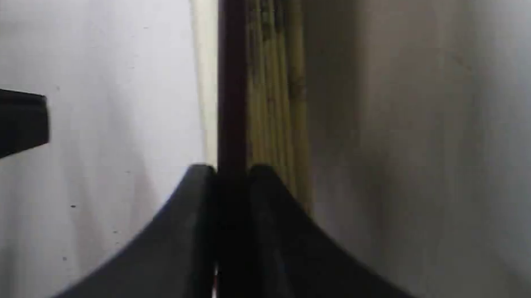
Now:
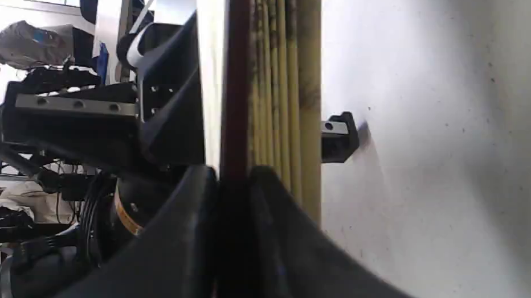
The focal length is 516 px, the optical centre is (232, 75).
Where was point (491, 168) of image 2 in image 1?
[365, 91]
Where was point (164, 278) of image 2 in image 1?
on the gripper
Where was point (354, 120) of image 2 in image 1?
hidden
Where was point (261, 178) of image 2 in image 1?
on the gripper
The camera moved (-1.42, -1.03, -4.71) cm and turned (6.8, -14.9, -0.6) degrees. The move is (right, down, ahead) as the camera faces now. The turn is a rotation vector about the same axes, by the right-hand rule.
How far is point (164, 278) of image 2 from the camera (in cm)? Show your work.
Match in image 1: it moves with the camera, so can't triangulate
Depth by eye ≈ 6.8 cm
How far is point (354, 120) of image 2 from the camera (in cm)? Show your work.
Match in image 1: hidden, so can't triangulate
Depth by eye ≈ 27.0 cm
